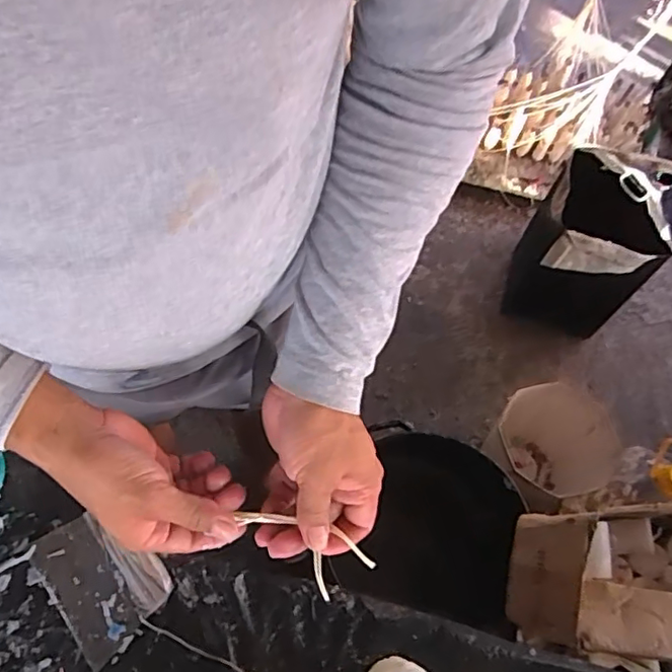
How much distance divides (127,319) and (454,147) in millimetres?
231

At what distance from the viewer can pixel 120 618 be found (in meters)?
0.520

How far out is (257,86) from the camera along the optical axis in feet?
0.795

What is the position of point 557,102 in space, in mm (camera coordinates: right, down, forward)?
(497, -525, 1521)

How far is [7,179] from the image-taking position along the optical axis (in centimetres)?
25.5

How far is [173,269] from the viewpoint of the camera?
312 millimetres

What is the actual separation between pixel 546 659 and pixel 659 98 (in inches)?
55.57

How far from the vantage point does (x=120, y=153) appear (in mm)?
262

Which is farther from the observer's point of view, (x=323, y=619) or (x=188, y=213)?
(x=323, y=619)

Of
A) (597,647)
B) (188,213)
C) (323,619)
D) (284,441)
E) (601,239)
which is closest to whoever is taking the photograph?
(188,213)

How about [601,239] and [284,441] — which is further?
[601,239]

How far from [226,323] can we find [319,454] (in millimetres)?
106

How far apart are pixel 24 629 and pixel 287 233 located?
18.20 inches

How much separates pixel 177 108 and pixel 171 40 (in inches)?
1.08

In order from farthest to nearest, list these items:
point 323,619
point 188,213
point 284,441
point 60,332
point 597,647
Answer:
point 597,647, point 323,619, point 284,441, point 60,332, point 188,213

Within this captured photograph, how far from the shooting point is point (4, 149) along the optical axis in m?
0.227

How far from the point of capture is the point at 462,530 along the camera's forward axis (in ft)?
3.231

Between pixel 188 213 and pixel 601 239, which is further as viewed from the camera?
pixel 601 239

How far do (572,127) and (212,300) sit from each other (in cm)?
137.9

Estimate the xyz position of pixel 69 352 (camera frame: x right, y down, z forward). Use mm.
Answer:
(-167, 12, 347)

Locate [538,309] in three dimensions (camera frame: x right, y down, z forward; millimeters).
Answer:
(469, -47, 1503)

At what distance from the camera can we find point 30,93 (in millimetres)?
211

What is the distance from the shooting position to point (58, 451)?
36.1cm
